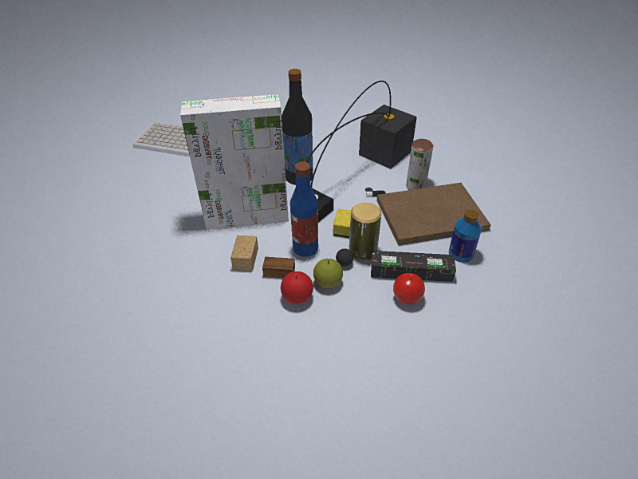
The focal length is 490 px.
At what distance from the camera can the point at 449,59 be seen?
1863 mm

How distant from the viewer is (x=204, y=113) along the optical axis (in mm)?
971

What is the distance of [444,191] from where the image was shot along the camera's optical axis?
1.249 meters

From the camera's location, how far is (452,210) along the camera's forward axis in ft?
3.921

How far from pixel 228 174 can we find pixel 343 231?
0.294 m

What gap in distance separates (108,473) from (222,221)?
0.585 meters

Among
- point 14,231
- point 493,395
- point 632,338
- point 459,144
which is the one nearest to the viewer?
point 493,395

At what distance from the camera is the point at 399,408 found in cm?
84.8

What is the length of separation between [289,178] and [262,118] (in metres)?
0.318

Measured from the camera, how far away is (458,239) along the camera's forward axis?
1060 millimetres

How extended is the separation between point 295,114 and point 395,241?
1.272 ft

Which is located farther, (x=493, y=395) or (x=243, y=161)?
(x=243, y=161)

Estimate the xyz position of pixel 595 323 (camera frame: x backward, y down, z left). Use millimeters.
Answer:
(-974, 169, -554)

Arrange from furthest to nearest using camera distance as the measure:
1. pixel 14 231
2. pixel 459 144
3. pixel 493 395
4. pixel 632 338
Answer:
pixel 459 144 > pixel 14 231 > pixel 632 338 > pixel 493 395

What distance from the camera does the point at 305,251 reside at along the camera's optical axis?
1.101 m

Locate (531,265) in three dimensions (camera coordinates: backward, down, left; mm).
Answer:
(-1089, 58, -477)

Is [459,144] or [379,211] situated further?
[459,144]

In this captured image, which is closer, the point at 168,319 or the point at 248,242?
the point at 168,319

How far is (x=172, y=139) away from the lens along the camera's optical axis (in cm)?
144.2

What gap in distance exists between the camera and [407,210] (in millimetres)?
1196

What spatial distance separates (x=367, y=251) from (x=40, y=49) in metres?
1.712

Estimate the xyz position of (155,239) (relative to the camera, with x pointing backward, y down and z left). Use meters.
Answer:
(-1.160, -0.001, 0.390)

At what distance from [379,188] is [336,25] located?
45.50 inches
